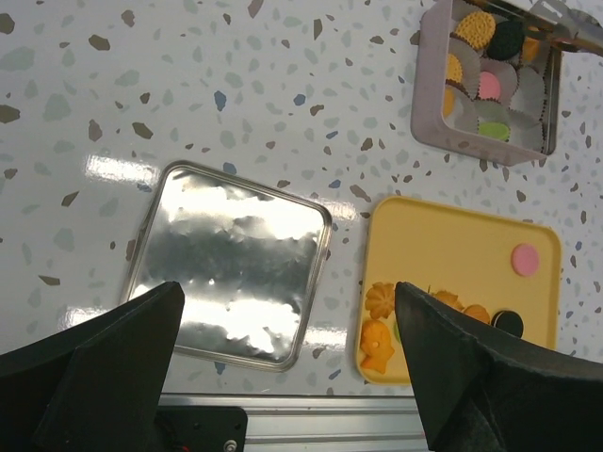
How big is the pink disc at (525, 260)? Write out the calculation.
Physical size ≈ 4.4 cm
Opposite edges: (525, 244), (525, 276)
Apparent size = 276 − 244 = 32 px
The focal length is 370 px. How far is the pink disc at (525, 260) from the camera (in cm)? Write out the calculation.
Depth = focal length × physical size / apparent size = 370 × 4.4 / 32 = 50.9 cm
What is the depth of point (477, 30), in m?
0.455
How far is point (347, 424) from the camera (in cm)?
41.3
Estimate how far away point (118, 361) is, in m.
0.095
